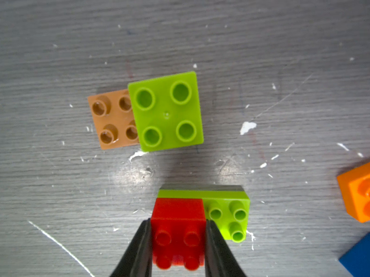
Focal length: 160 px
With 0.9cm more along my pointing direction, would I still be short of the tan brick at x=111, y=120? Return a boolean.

true

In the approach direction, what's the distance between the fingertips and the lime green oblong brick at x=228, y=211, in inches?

approx. 0.4in

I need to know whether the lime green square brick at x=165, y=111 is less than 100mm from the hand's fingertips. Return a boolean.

true

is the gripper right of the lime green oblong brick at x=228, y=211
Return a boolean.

false

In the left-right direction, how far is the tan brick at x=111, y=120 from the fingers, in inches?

1.7in left

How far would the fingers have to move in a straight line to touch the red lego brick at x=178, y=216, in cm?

approx. 1.3cm

